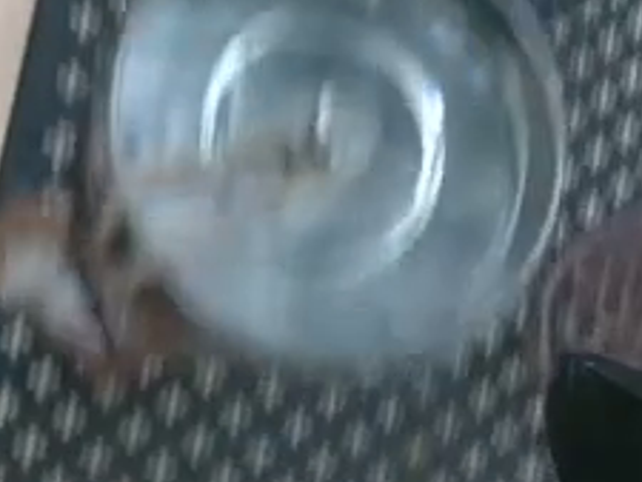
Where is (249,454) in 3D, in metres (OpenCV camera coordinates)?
(-0.018, 0.052, 0.227)

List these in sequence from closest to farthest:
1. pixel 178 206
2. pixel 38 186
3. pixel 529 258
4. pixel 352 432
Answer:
pixel 178 206 → pixel 529 258 → pixel 38 186 → pixel 352 432

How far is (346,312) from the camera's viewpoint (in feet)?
0.480

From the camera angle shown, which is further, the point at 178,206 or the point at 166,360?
the point at 166,360

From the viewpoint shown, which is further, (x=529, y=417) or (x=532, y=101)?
(x=529, y=417)

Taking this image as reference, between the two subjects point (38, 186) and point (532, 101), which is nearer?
point (532, 101)

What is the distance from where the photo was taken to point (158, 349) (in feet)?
0.727

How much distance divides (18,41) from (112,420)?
0.642 feet

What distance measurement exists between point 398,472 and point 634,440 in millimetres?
148

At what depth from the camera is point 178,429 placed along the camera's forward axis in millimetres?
221

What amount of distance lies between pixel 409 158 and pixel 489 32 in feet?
0.088

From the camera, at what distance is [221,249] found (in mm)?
138

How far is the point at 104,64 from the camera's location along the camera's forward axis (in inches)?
8.84

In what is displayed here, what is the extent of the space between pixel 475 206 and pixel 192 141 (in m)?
0.049

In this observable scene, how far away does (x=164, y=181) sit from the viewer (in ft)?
0.444

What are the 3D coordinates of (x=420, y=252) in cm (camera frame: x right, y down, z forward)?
(1.5, 0.2, 15.4)

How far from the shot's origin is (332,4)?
0.502 feet

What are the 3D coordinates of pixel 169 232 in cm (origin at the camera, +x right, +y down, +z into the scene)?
(-2.2, -0.1, 13.4)

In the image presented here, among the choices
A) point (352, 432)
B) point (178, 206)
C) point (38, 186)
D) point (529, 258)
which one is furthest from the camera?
point (352, 432)

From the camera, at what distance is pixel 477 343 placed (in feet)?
0.831

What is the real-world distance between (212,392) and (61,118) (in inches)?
3.01

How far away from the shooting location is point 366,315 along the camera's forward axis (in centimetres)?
14.8
